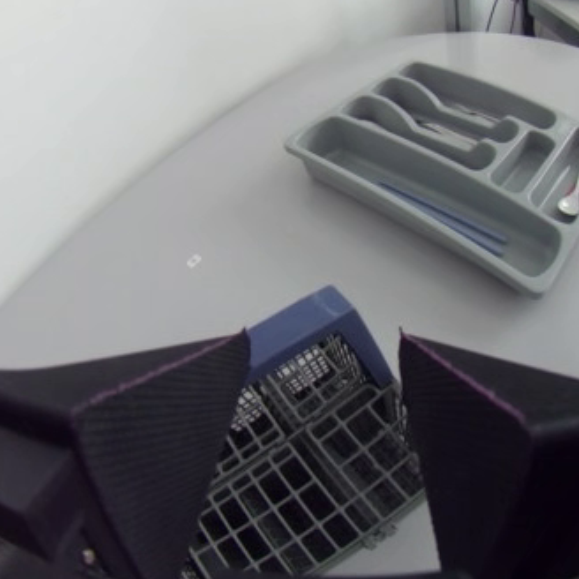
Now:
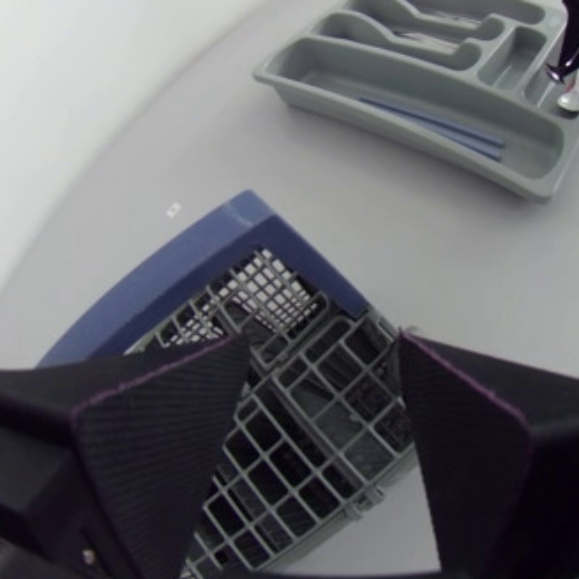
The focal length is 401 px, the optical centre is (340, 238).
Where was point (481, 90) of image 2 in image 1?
[492, 191]
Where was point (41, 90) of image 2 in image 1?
[74, 118]
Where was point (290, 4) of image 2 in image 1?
[318, 75]
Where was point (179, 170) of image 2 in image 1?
[200, 223]
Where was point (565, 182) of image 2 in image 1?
[558, 280]
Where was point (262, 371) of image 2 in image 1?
[295, 423]
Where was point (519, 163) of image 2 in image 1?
[519, 260]
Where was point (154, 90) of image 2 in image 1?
[179, 138]
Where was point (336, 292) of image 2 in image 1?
[369, 366]
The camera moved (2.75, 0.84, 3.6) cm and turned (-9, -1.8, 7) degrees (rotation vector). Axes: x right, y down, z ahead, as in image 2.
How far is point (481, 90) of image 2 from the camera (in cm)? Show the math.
In image 1: (492, 191)
Lens distortion: too large to triangulate
Depth by eye ≈ 34.5 cm
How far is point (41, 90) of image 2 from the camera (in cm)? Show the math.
In image 1: (74, 118)
Lens distortion: too large to triangulate
Depth by eye ≈ 46.2 cm
